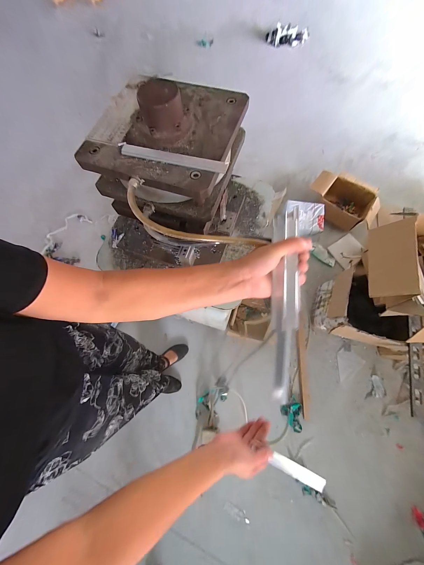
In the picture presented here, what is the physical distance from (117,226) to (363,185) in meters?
1.604

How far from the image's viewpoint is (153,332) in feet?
4.451

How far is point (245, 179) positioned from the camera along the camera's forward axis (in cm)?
66.1

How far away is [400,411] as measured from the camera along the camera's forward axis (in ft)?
3.836

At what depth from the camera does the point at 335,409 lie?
3.924 ft

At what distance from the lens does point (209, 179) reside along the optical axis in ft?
0.978

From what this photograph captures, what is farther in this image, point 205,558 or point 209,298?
point 205,558

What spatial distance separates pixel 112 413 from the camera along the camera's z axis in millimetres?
538

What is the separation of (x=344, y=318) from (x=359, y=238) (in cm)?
75.0

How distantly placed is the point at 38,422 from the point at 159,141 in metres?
0.481

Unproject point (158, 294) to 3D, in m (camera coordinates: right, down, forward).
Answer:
(-0.079, 0.018, 0.307)

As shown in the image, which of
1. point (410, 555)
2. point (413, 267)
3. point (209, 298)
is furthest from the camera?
point (410, 555)

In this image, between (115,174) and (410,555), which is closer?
(115,174)

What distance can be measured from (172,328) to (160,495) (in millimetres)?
1045

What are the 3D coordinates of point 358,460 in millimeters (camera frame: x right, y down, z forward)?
(798, 973, 1129)

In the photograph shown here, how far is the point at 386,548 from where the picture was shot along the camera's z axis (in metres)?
0.980

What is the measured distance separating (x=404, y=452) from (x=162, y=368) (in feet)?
4.541

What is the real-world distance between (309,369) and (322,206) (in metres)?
1.030

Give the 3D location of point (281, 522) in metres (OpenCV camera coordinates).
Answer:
(0.345, 1.193, 1.031)

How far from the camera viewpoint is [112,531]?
0.284 m

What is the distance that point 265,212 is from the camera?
0.593 meters

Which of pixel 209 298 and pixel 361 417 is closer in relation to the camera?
pixel 209 298

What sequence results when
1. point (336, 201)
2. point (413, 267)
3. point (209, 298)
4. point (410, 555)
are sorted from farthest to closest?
1. point (336, 201)
2. point (410, 555)
3. point (413, 267)
4. point (209, 298)
